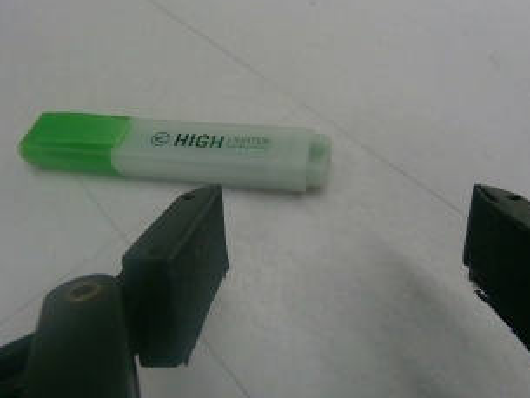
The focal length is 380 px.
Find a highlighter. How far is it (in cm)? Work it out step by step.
Location: (179, 152)
Opposite edges: (19, 141), (328, 162)
Span in the image = sqrt((328 - 19)^2 + (162 - 141)^2) = 310 px
Actual span ≈ 12.3 cm
Distance = focal length * actual span / span in the image = 380 * 12.3 / 310 = 15.1 cm
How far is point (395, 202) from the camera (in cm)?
14.5
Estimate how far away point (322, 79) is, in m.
0.186
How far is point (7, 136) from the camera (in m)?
0.170
